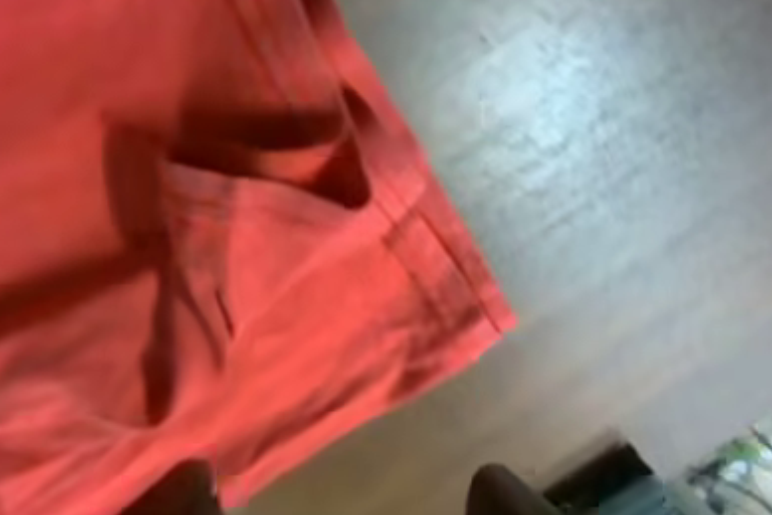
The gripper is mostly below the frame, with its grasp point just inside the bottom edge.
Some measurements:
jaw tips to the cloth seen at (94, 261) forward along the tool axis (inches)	3.9
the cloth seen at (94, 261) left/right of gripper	left
